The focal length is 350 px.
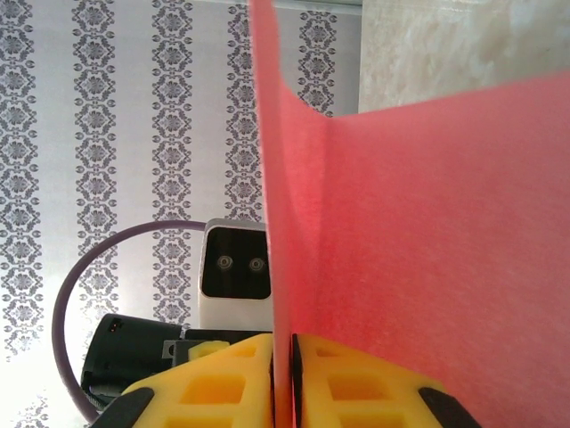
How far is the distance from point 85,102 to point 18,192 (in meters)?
0.20

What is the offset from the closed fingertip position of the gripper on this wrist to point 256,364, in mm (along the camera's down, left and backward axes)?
(-5, 7, 21)

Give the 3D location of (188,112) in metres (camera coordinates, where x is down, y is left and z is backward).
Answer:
(-0.194, 0.179, -0.647)

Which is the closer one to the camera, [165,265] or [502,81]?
[502,81]

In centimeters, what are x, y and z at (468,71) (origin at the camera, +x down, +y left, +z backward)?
(-13.1, -16.5, -31.1)

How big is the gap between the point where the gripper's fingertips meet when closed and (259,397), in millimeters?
31

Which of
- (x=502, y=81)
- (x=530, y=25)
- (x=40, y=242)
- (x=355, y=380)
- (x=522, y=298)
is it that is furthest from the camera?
(x=40, y=242)

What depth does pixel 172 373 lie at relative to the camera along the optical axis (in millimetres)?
70

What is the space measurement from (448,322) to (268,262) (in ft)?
0.35

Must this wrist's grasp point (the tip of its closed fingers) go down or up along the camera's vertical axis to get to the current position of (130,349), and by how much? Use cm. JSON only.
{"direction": "down", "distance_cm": 5.6}

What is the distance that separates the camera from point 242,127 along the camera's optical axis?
65.9 centimetres

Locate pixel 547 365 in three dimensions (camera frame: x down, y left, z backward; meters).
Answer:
(0.070, -0.125, -0.165)

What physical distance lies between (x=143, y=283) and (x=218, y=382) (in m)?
0.66

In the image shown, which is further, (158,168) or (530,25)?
(158,168)

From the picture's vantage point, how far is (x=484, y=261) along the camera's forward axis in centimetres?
19.6

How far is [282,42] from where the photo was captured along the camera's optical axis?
0.65m

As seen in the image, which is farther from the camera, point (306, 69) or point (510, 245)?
point (306, 69)

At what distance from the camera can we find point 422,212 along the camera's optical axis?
0.683 feet

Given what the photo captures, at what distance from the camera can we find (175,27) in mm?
628

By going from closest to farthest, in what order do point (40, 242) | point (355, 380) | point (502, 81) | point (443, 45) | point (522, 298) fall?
point (355, 380) → point (522, 298) → point (502, 81) → point (443, 45) → point (40, 242)

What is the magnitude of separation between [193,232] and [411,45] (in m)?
0.47

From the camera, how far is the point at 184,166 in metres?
0.66

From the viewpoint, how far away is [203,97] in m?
0.65

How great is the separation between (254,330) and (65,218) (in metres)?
0.58

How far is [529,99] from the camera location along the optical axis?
0.22m

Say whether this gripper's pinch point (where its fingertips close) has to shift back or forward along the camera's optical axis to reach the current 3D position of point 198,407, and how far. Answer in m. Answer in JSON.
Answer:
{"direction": "back", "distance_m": 0.035}
